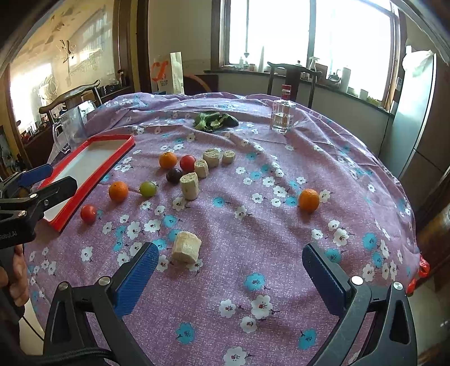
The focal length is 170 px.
Exceeds 70 millimeters in width: the pale banana chunk @ <186, 244>? Return a boolean.
false

Guess how far the small orange @ <308, 198> is from the lens. Use mm. Use a full sentence.
The scene depth at the small orange @ <308, 198> is 240 millimeters.

how far is it the green fruit @ <147, 188> to the small orange @ <308, 198>
Use mm. Use a full sentence.
In the real scene, the green fruit @ <147, 188> and the small orange @ <308, 198> are separated by 251 millimeters, point to point.

